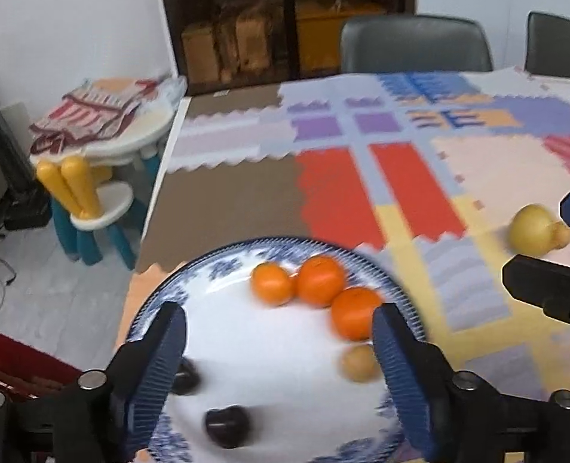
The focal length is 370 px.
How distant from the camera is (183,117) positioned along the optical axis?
0.563 metres

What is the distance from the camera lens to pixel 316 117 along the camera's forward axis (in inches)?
20.32

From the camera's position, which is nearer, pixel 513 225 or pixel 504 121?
pixel 513 225

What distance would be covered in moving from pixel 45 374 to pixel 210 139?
0.377 metres

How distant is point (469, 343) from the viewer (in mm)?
240

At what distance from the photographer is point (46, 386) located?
11.74 inches

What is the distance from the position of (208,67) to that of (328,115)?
35.38 inches

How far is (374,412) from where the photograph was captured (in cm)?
20.5

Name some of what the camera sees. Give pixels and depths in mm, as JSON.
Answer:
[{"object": "blue-patterned plate", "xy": [188, 288], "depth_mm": 290}, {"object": "small brownish fruit", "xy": [359, 362], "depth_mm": 219}]

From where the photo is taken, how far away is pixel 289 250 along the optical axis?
1.024ft

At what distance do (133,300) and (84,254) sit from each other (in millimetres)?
1208

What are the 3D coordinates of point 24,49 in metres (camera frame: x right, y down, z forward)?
(-1.197, -0.822, 1.215)

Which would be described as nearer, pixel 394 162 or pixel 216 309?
pixel 216 309

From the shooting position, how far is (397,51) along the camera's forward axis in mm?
655

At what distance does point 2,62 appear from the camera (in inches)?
48.17

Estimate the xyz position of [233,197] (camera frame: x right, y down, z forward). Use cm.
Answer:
(-5.5, -3.6, 39.2)

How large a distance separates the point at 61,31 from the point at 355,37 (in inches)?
52.65
